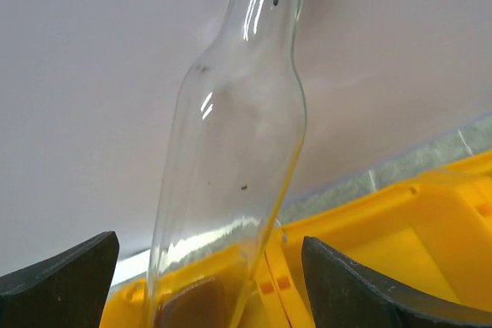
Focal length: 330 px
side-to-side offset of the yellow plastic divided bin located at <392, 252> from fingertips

132mm right.

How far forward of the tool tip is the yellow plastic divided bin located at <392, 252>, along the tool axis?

47mm.

